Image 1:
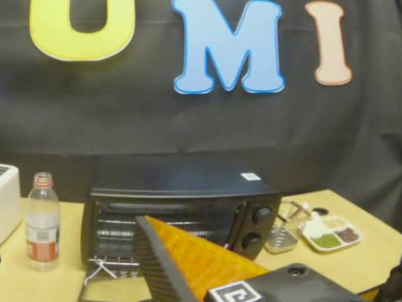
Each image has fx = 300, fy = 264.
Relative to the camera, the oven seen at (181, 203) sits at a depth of 0.509 m.
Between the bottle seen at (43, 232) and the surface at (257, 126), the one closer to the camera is the bottle seen at (43, 232).
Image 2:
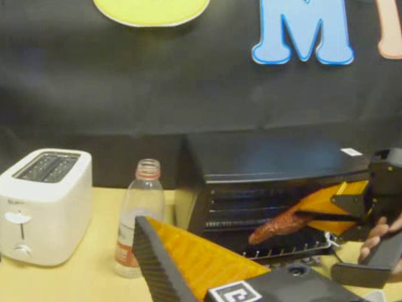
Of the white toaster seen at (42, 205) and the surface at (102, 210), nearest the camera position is the white toaster seen at (42, 205).
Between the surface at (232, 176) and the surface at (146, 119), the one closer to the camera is the surface at (232, 176).
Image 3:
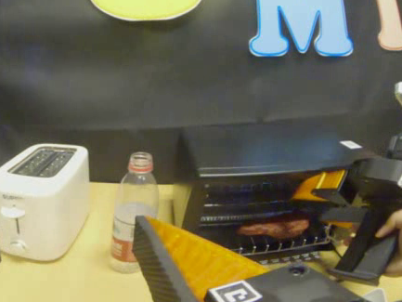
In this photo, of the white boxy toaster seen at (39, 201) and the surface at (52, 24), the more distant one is the surface at (52, 24).
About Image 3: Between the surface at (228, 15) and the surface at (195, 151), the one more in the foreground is the surface at (195, 151).
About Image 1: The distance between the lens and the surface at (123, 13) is 0.721 m.
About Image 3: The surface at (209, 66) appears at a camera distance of 0.719 m.
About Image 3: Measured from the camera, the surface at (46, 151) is 0.520 m away.
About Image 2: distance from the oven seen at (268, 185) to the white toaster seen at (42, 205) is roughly 0.334 m
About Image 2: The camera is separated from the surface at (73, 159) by 0.534 m.
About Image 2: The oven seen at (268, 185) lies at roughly 0.446 m from the camera.
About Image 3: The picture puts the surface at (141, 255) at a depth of 0.143 m.
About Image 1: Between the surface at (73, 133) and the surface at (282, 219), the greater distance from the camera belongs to the surface at (73, 133).
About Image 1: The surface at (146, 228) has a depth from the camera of 0.146 m.
